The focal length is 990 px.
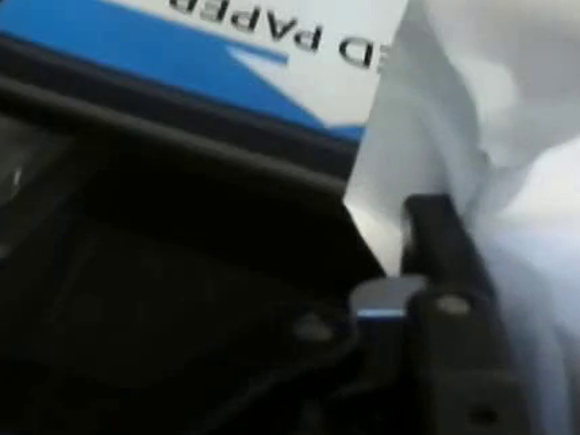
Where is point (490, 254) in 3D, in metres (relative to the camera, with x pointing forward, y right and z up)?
(0.147, 0.029, -0.005)

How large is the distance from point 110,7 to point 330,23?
0.096 metres

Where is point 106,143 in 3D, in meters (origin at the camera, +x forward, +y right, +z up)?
(0.386, -0.072, 0.029)

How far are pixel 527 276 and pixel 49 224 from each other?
437mm

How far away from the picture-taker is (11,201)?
0.499m

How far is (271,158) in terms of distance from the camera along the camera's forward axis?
38.2 cm

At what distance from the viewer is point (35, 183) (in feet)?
1.649

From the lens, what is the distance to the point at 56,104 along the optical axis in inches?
14.86

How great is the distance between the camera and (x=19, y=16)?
39.5 cm

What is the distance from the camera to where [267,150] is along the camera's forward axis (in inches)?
15.12

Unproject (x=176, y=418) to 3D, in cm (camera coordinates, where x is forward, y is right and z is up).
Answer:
(10.5, -1.2, -2.1)

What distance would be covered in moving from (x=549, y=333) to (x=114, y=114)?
0.913ft

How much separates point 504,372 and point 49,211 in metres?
0.447

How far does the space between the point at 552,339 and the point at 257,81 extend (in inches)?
11.46

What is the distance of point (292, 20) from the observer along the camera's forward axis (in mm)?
428

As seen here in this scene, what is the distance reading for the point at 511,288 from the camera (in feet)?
0.458

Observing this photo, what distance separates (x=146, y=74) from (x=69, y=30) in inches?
1.48

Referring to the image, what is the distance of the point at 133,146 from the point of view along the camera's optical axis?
15.15 inches
